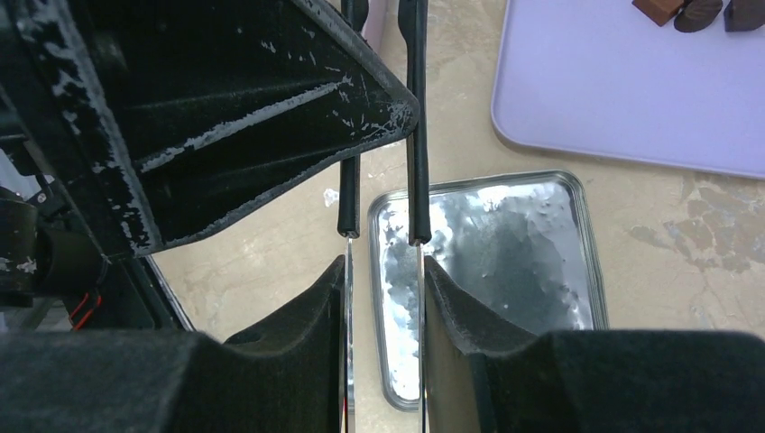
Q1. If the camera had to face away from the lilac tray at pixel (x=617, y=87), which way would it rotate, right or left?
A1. left

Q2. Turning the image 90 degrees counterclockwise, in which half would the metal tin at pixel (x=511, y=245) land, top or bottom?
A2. top

